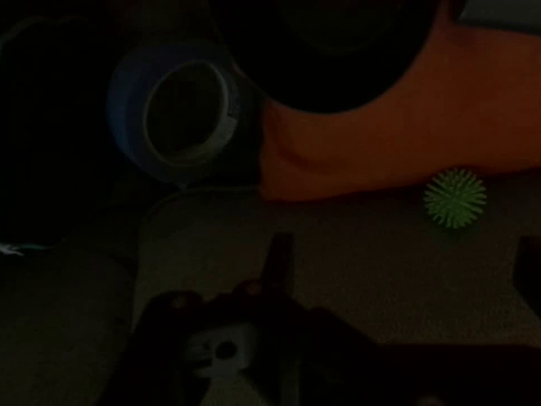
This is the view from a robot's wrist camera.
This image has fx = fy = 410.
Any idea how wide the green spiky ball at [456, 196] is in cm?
3.8
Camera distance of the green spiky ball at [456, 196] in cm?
25.7
